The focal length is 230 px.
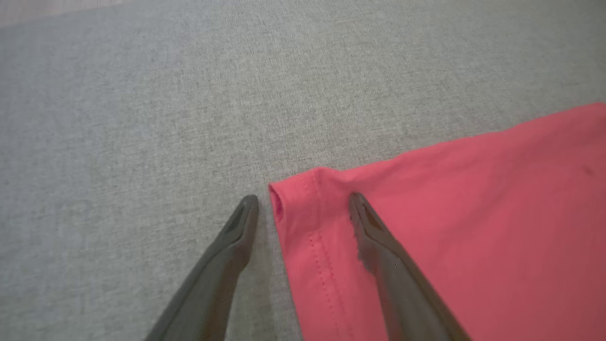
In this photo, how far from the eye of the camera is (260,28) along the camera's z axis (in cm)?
14.8

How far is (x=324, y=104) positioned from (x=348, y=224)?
2.55 inches

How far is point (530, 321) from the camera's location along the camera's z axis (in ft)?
0.289

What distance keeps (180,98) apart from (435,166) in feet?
0.442

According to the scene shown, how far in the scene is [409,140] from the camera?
11.7 cm

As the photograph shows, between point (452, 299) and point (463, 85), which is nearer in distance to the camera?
point (452, 299)

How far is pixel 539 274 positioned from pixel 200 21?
23.2 centimetres

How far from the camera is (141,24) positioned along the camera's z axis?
147 millimetres

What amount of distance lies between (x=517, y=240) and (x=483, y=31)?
0.145 meters

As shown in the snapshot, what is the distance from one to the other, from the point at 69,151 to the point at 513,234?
0.215 metres

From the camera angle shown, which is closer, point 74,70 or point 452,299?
point 452,299

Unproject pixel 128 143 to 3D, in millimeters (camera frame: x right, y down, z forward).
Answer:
(-86, -18, 112)

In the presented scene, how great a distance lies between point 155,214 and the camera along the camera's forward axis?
3.95 inches

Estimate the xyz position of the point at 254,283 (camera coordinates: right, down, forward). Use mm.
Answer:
(-19, 41, 92)

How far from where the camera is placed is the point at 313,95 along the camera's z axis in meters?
0.126

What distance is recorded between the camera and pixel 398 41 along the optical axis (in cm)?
14.6

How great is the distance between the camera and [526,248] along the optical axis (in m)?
0.099

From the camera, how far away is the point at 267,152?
11.2cm

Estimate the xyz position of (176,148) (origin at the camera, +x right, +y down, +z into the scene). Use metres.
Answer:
(-0.061, -0.016, 0.112)

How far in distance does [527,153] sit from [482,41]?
0.087 metres
